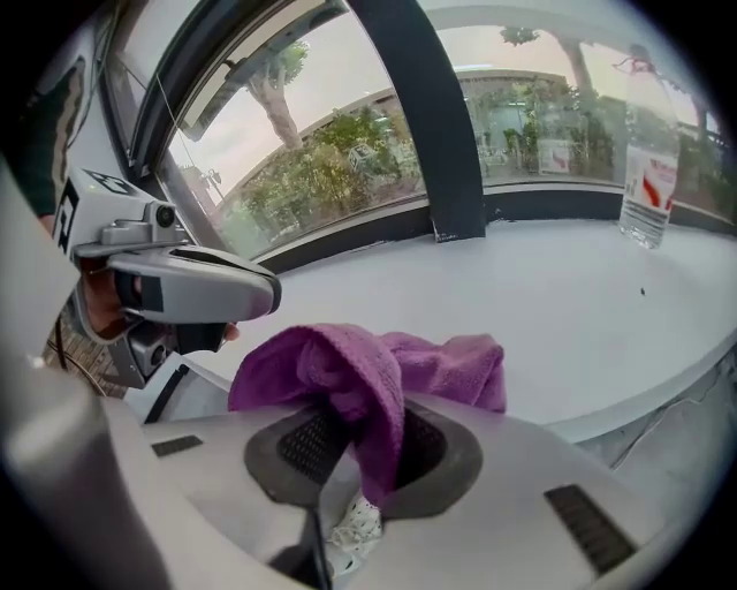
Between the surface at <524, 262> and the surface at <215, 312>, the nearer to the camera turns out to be the surface at <215, 312>.
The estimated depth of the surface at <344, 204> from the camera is 38 cm.
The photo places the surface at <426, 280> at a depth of 20 cm.
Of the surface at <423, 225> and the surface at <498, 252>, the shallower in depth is the surface at <498, 252>.
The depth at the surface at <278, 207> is 42 cm.
